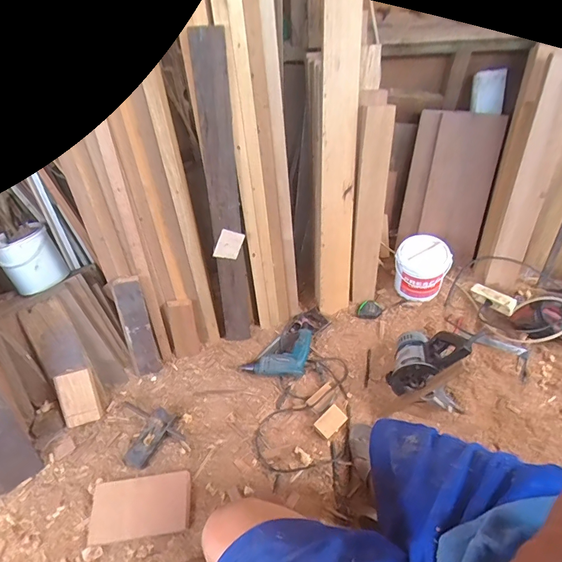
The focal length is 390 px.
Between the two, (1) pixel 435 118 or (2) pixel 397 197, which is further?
(2) pixel 397 197

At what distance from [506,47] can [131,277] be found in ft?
4.011

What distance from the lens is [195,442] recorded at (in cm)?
123.5

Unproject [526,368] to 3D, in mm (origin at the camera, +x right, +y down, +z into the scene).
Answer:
(823, 293, 1322)

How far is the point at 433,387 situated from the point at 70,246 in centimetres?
128.4

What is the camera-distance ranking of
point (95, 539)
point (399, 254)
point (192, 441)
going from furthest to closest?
point (399, 254)
point (192, 441)
point (95, 539)

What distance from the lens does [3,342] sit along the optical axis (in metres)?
1.182

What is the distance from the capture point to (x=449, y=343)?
1.179 meters

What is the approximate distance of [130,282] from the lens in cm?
118.2

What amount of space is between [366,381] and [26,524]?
1063mm

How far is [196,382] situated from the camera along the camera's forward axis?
135.7 centimetres

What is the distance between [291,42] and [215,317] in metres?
0.923

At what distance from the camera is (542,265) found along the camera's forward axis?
5.439 ft

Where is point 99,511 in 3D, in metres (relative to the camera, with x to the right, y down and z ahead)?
(-0.494, 0.628, 1.071)

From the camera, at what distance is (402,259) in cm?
138.0

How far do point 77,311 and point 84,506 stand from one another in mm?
573

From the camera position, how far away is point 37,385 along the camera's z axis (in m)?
1.257

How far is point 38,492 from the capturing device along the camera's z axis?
112.8 centimetres

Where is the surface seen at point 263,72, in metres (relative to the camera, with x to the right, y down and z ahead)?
(-0.043, -0.508, 0.961)

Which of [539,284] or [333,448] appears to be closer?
[333,448]

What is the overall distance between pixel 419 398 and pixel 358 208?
625 millimetres

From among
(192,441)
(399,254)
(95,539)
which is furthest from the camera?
(399,254)

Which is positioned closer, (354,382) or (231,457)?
(231,457)
